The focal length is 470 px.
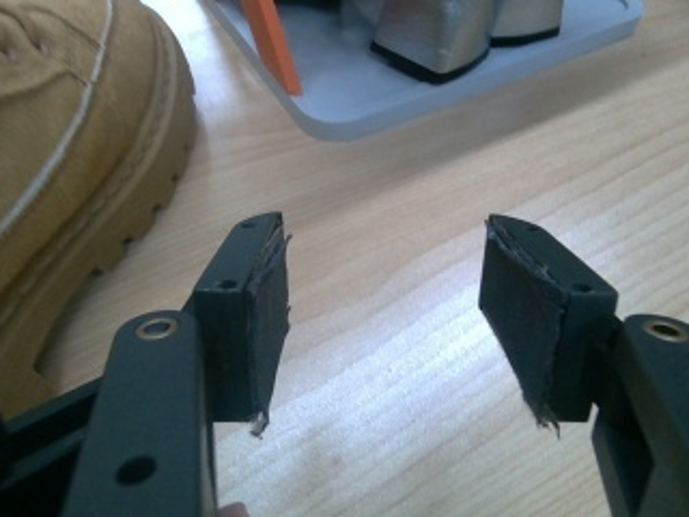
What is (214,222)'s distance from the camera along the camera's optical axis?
204mm

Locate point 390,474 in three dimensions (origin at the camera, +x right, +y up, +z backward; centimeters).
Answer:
(1.5, -6.9, -14.7)

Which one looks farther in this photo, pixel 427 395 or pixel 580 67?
pixel 580 67

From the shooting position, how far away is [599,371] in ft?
0.259

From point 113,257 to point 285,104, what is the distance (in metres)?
0.115

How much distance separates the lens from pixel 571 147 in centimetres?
23.2

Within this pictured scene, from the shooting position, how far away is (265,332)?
0.296 ft

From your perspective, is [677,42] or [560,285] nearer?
[560,285]

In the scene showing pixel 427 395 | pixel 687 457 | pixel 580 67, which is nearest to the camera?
pixel 687 457

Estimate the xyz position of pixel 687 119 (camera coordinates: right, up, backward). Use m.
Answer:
(0.185, 0.075, -0.245)

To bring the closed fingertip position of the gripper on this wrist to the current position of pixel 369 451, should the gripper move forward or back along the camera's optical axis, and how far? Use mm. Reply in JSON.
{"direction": "forward", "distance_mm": 44}

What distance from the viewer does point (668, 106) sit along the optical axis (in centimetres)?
25.1

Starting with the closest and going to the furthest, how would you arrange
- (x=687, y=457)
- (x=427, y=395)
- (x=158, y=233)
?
(x=687, y=457) < (x=427, y=395) < (x=158, y=233)

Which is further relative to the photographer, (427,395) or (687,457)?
(427,395)

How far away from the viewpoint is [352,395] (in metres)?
0.162

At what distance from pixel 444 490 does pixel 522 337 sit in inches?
3.06

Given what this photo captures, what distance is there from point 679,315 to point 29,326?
23.0 centimetres

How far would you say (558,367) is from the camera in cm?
8.0

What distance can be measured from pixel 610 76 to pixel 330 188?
0.602 ft

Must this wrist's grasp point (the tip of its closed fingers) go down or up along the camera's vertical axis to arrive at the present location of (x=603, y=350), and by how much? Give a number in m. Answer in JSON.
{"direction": "down", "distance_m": 0.020}

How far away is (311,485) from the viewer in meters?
0.146

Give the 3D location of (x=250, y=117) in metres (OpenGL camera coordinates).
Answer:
(-0.049, 0.073, -0.244)

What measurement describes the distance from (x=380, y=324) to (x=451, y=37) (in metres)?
0.146

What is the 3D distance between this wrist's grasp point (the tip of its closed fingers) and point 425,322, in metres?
0.080

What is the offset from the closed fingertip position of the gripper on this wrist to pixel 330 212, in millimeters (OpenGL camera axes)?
(-13, 16, -101)

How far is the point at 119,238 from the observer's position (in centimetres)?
18.4
